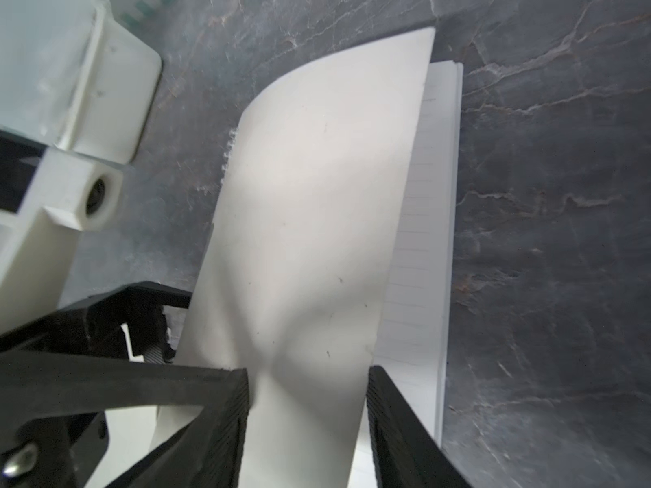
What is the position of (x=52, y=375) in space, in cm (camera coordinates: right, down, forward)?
(-8.4, 3.8, 7.9)

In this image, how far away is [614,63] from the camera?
118 millimetres

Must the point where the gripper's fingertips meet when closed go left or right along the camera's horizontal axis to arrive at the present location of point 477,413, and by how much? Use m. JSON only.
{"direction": "right", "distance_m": 0.072}

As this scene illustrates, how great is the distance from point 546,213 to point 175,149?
1.069 ft

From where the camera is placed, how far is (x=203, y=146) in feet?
0.88

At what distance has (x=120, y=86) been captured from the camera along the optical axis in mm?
304

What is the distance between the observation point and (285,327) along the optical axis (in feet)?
0.40

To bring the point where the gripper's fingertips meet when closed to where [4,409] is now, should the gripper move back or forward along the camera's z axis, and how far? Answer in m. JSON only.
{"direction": "back", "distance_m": 0.024}

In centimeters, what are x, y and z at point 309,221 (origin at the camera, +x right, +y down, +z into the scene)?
(-0.8, -1.0, 12.2)

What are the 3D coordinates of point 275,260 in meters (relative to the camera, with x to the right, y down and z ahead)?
(-0.023, 0.007, 0.125)

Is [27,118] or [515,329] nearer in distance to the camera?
[515,329]

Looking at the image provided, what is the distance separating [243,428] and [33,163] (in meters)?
0.13

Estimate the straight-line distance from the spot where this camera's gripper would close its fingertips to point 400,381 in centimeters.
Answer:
6.5

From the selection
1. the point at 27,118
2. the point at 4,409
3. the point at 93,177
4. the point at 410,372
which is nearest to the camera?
the point at 4,409

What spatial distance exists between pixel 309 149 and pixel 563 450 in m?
0.15

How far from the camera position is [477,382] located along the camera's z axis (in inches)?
5.02

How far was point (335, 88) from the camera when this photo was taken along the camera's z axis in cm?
15.2

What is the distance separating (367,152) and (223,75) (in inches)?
8.55

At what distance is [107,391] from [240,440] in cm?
4.6

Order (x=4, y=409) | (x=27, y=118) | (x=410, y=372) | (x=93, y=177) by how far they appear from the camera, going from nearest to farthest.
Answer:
(x=4, y=409) < (x=93, y=177) < (x=410, y=372) < (x=27, y=118)

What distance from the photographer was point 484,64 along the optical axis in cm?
14.2

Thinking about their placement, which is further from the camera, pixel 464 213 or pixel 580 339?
pixel 464 213

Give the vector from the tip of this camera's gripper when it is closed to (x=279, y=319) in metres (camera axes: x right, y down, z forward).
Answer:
(-0.014, -0.017, 0.026)

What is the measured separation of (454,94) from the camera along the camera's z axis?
5.76 inches

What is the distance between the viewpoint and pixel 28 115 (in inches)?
10.17

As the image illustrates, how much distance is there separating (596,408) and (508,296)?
43mm
